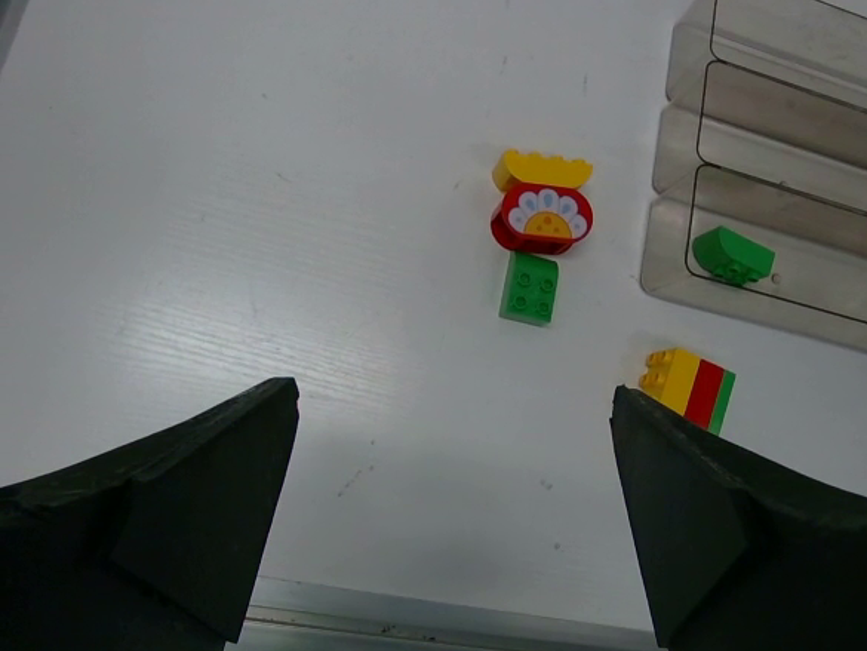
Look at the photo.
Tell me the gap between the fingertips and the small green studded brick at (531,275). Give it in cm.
~24.7 cm.
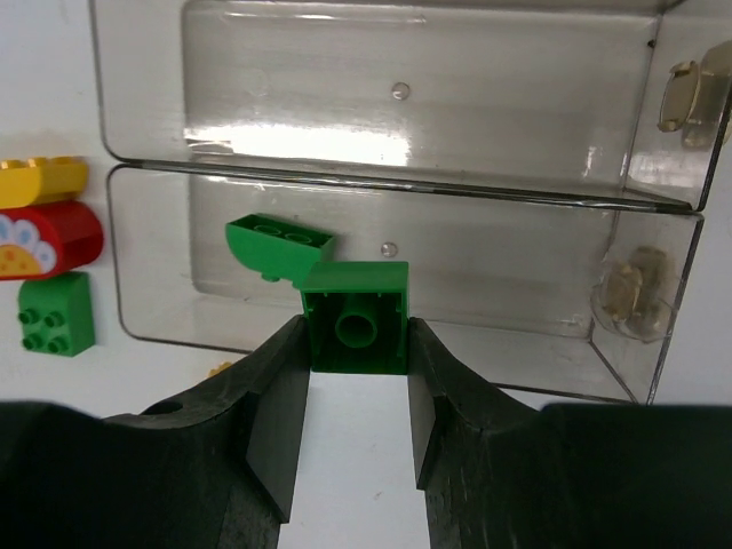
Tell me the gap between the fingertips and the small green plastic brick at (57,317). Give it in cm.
~20.4 cm.
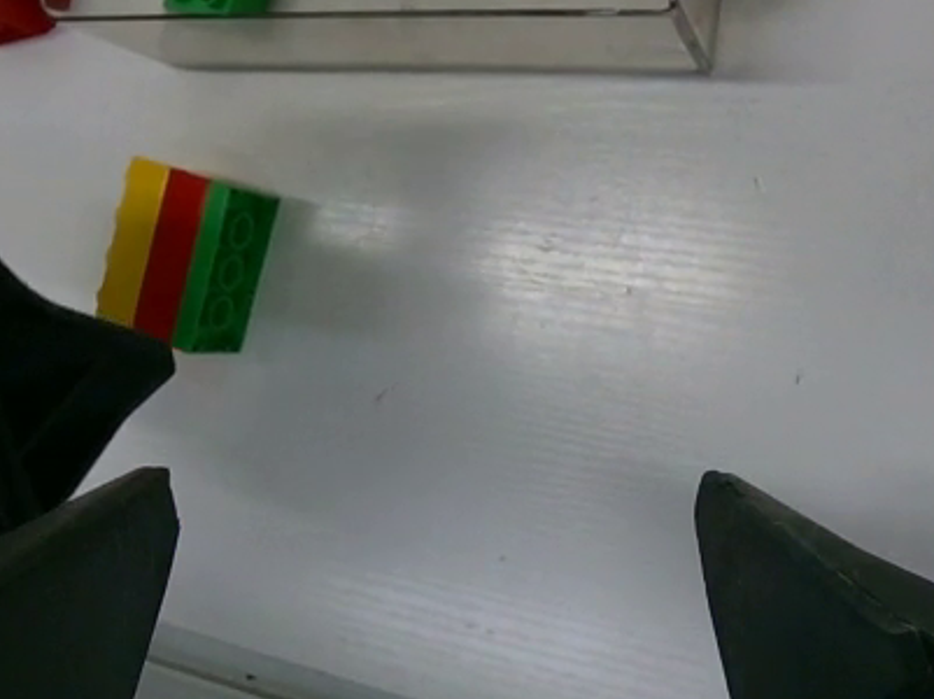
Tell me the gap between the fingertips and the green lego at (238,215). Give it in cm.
~21.6 cm.
